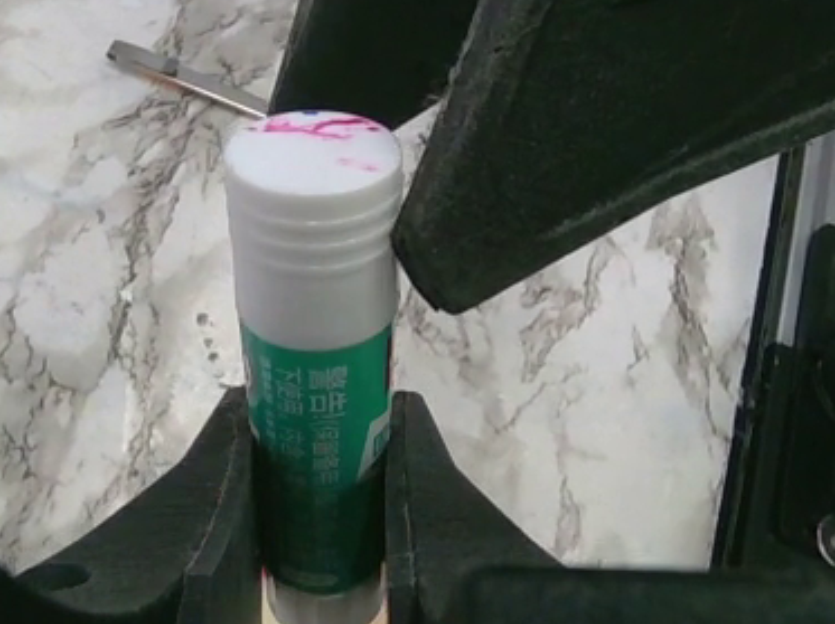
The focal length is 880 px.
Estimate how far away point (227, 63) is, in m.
0.48
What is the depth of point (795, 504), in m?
0.44
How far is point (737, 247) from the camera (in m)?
0.51
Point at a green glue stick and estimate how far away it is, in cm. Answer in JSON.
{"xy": [312, 177], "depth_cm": 9.1}
